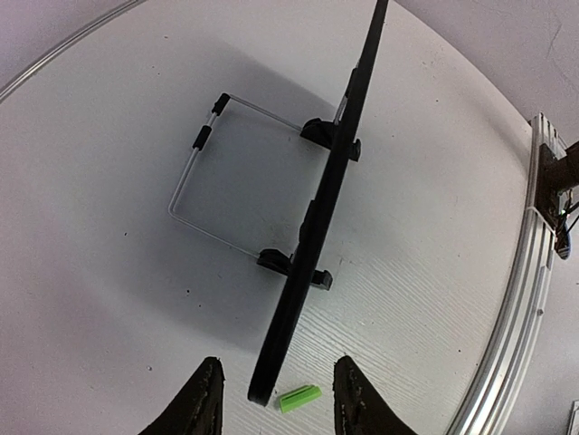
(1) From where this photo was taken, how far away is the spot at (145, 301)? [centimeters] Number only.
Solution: 25.6
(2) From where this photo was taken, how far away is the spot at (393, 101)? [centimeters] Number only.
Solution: 41.6
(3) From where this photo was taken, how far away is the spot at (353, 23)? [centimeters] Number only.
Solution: 46.4
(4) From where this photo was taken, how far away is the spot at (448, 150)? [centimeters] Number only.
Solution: 41.4
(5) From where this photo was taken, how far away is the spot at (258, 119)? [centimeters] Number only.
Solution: 34.7
